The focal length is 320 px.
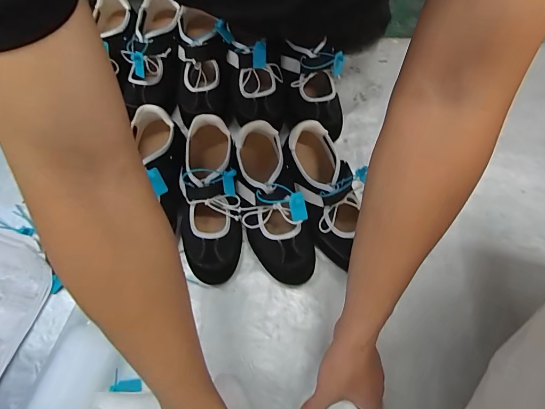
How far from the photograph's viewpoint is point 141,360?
0.885 ft

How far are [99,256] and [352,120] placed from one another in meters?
0.49

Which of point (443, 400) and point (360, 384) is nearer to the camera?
point (360, 384)

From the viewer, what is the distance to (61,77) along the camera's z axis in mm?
184

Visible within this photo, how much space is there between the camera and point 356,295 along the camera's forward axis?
1.069 ft

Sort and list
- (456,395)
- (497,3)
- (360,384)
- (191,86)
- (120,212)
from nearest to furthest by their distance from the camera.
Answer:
(497,3) → (120,212) → (360,384) → (456,395) → (191,86)

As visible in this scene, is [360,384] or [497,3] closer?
[497,3]

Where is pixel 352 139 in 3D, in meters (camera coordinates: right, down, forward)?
(0.144, -0.117, 0.577)

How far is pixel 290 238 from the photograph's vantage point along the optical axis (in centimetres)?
45.4

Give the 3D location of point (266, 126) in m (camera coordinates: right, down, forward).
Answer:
(-0.009, -0.114, 0.471)

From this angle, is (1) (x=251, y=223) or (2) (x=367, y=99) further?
(2) (x=367, y=99)

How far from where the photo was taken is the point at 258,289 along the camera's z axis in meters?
0.49

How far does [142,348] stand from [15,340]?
1.088ft

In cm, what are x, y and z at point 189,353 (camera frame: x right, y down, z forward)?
(-7.5, 13.4, 29.0)

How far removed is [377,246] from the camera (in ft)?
0.99

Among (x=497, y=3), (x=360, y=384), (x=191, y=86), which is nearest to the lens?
(x=497, y=3)

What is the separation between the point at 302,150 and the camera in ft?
1.67

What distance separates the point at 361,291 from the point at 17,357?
1.595ft

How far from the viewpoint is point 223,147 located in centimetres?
51.1

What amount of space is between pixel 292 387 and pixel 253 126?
0.37m

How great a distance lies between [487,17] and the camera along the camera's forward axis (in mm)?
201

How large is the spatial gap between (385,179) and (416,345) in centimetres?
32.5

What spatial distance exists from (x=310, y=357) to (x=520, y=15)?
434mm
